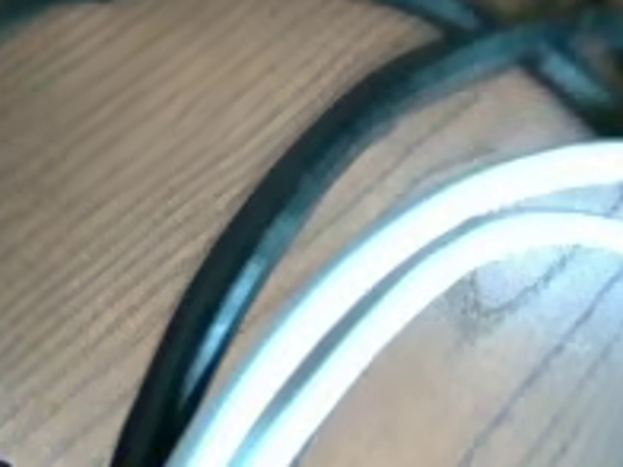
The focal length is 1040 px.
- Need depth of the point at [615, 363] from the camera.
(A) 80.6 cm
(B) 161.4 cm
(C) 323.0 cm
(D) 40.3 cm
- D
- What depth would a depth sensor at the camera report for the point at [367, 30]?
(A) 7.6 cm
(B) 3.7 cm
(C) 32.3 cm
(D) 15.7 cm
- C
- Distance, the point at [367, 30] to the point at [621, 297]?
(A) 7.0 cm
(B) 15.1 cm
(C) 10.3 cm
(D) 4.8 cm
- B
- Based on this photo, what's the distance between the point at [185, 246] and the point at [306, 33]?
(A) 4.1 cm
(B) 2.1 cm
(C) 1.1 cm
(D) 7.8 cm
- D
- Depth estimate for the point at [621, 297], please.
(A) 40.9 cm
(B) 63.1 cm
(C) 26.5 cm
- A
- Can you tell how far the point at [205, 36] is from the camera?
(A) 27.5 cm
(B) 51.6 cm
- A
